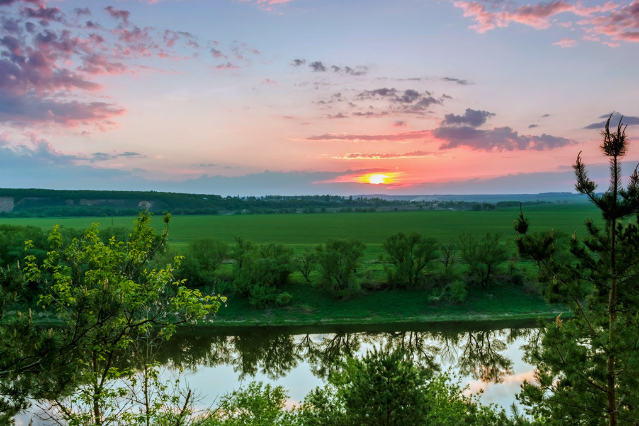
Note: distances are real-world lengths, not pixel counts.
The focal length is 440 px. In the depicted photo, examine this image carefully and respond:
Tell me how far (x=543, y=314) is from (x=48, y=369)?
43442 mm

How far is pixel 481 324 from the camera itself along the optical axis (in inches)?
1578

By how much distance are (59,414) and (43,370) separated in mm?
4143

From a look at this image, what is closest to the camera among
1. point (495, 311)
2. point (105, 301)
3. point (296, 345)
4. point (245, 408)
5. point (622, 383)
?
point (105, 301)

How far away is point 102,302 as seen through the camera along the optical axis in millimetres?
6765

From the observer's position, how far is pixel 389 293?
46.1 m

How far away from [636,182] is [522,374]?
23.5 m

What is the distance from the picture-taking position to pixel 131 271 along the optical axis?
8719 millimetres

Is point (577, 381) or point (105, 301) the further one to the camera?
point (577, 381)

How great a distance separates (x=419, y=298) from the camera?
44998 millimetres

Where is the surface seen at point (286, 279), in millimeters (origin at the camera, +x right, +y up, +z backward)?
(-3555, -7348, -48266)

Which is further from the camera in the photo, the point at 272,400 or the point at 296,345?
the point at 296,345

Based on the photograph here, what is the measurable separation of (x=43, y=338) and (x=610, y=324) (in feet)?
32.5

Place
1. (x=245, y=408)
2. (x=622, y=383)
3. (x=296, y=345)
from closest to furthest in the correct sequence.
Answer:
1. (x=622, y=383)
2. (x=245, y=408)
3. (x=296, y=345)

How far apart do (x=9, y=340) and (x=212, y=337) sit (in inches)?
1302

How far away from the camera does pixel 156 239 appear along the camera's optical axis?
9214 mm

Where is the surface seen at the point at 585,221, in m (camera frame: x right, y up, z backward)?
(5.80, -0.19, -9.42)

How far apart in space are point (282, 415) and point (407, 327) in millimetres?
25128

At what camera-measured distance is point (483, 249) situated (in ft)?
154

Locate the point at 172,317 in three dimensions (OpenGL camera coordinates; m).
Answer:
(-13.21, -9.48, -40.13)

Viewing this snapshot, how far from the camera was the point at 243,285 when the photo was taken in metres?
45.4

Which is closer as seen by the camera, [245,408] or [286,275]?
[245,408]

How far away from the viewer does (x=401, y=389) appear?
10.3 meters
